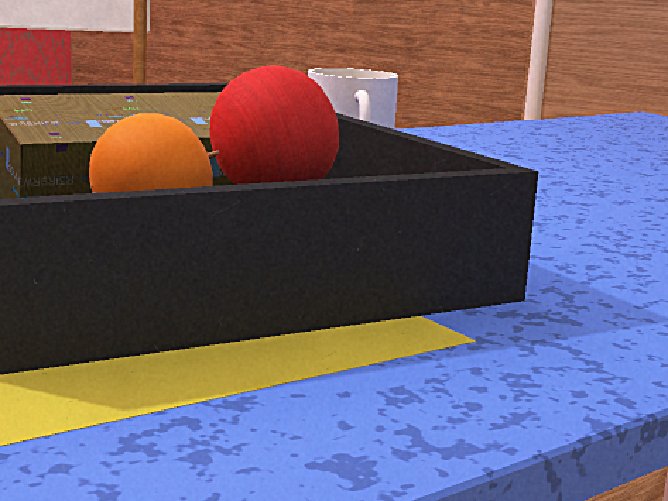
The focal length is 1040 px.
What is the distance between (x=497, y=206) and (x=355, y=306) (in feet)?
0.32

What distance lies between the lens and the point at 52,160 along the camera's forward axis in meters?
0.60

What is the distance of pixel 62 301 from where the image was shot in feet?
1.49

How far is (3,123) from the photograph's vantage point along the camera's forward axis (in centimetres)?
61.9

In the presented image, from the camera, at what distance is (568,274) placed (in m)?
0.65

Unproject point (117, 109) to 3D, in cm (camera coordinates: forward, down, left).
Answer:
(66.8, -9.1, 13.9)

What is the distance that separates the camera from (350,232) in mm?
521

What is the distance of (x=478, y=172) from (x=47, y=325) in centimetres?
24.0

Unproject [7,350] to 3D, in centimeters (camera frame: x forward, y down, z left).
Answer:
(44.7, 4.3, 14.0)

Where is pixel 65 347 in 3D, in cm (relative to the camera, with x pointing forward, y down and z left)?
(46.0, 4.3, 11.9)

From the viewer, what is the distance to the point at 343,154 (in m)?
0.73

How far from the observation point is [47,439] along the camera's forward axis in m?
0.39

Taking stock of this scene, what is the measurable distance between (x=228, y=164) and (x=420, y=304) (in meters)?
0.13

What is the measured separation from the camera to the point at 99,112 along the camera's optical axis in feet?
2.16

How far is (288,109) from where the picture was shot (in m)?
0.53

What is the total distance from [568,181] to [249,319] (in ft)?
1.72
